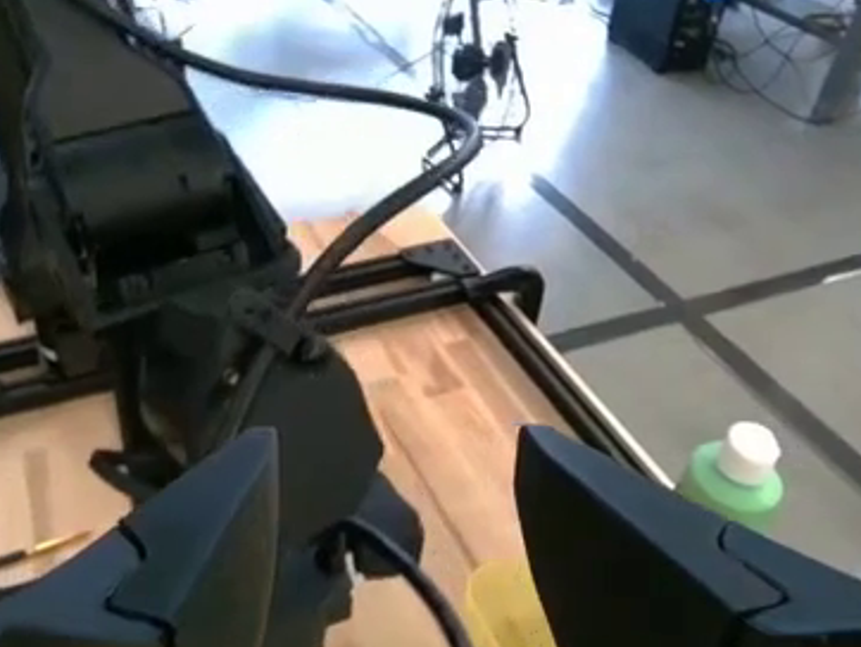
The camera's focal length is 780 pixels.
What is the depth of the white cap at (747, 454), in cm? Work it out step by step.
Physical span ≈ 3.4 cm
Opposite edges: (735, 481), (762, 425)
Span in pixels = √((762 - 735)² + (481 - 425)²) = 62 px
Depth = focal length · physical span / span in pixels = 780 · 3.4 / 62 = 42.8 cm
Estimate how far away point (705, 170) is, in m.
2.640
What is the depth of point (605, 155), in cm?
270.2
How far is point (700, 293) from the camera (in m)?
2.130
